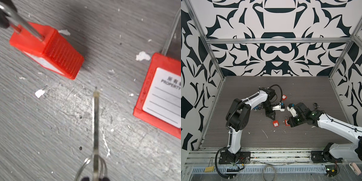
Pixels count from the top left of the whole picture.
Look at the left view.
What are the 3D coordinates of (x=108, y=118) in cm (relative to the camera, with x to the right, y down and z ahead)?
(1.5, 2.1, 19.1)

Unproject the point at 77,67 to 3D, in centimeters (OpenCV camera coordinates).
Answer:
(-1.1, -1.9, 18.0)

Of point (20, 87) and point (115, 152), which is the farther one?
point (20, 87)

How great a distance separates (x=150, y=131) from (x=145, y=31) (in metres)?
0.07

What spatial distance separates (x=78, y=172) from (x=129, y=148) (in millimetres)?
53

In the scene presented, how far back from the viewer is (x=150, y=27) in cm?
16.4

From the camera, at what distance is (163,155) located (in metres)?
0.18

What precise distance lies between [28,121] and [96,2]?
12.9cm

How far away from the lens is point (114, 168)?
7.73 inches

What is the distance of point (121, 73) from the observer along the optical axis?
7.07 inches

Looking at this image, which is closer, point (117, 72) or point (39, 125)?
point (117, 72)

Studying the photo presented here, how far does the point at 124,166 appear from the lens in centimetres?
19.2

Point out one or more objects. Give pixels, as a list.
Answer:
- key (95, 129)

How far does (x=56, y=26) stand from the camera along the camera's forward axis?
19.9 centimetres

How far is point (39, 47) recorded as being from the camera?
5.86 inches

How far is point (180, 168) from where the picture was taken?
0.17m

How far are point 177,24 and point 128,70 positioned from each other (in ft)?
0.16

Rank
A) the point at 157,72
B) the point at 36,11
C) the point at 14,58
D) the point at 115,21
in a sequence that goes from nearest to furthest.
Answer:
1. the point at 157,72
2. the point at 115,21
3. the point at 36,11
4. the point at 14,58
